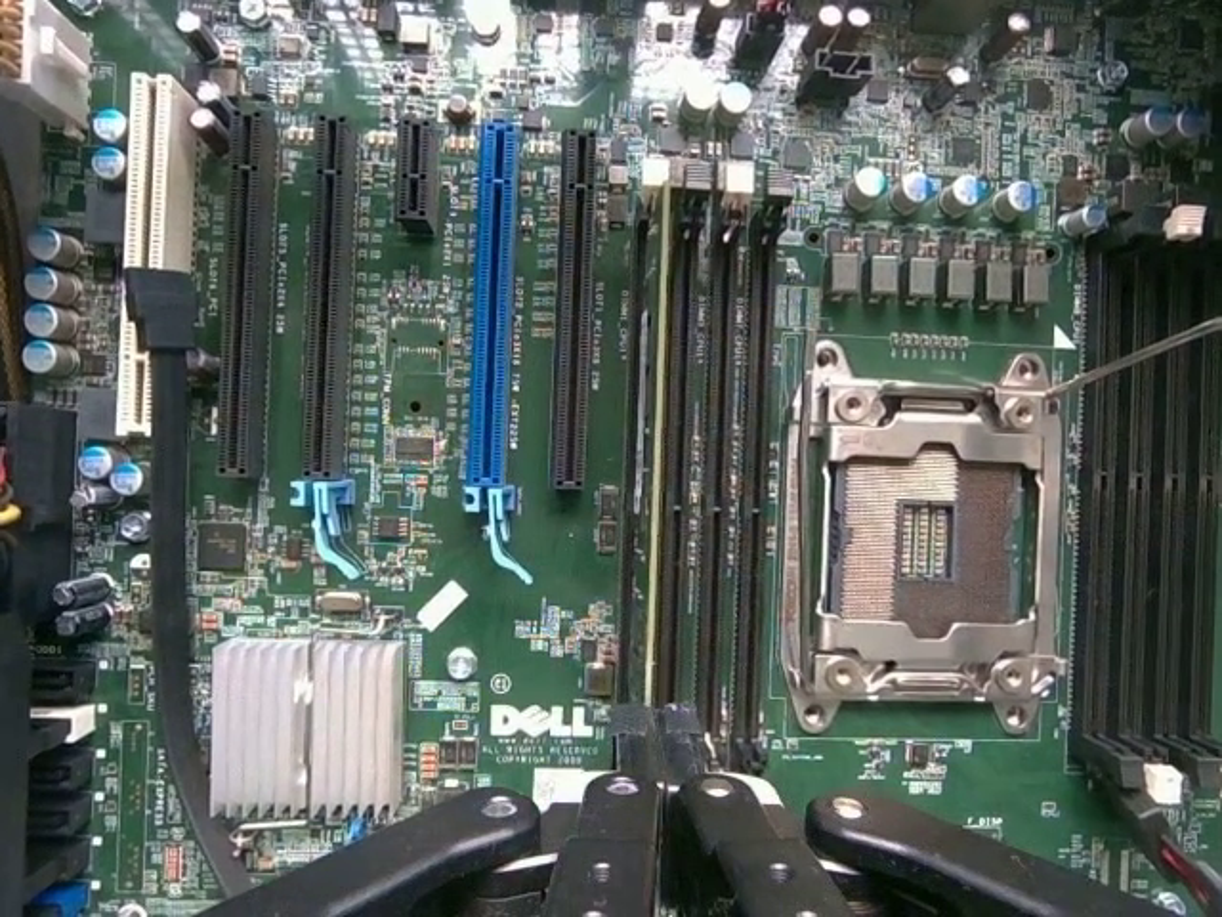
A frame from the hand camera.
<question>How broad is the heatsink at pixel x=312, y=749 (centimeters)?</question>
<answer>approx. 4.5 cm</answer>
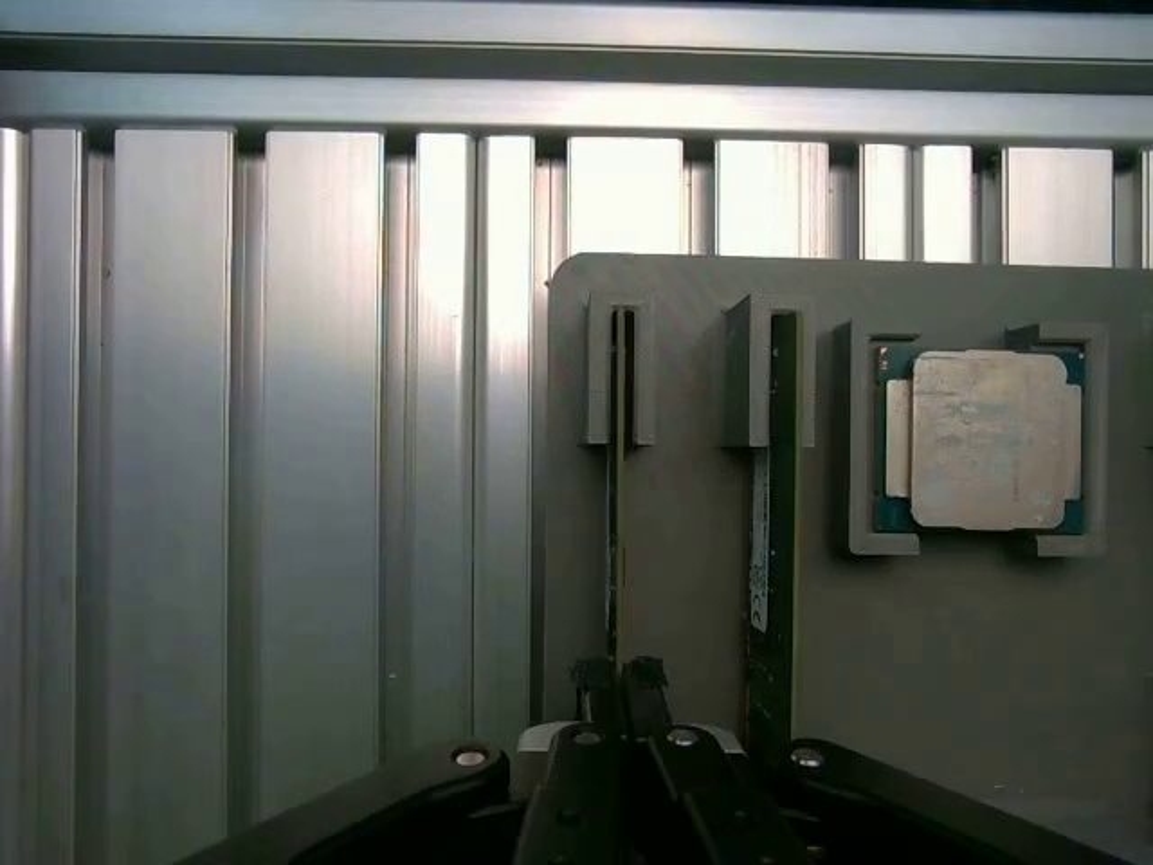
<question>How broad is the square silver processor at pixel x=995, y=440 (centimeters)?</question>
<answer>approx. 4.3 cm</answer>
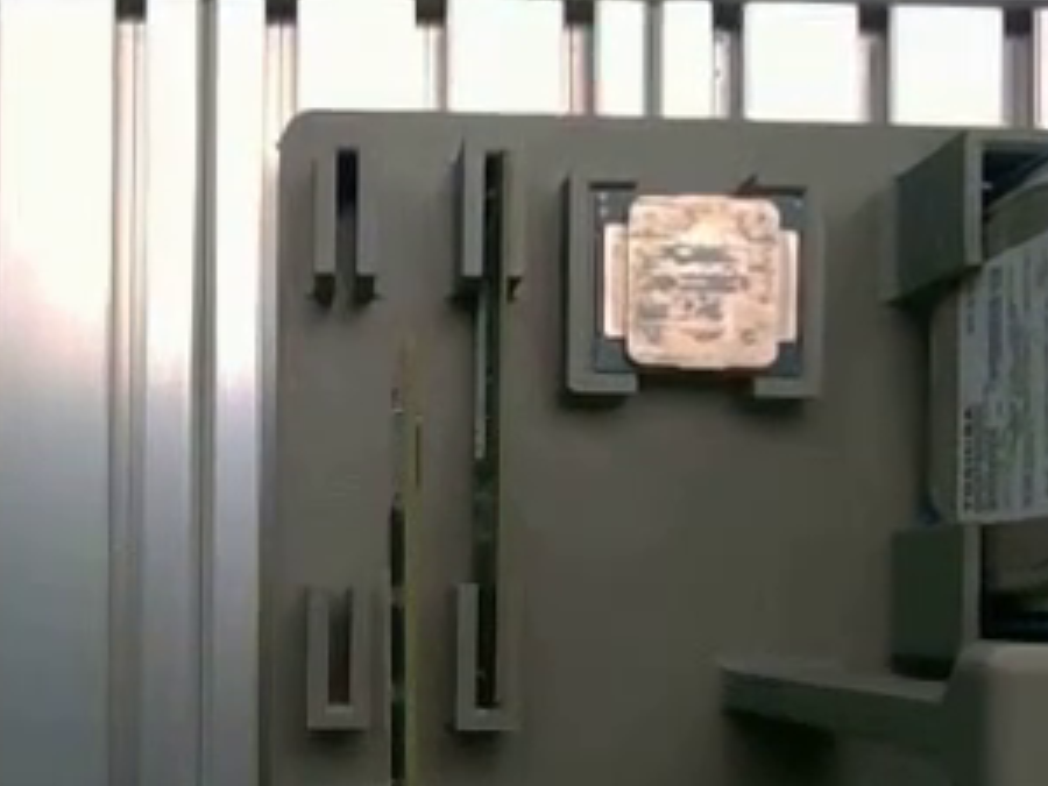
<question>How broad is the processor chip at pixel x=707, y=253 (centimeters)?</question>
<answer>approx. 4.3 cm</answer>
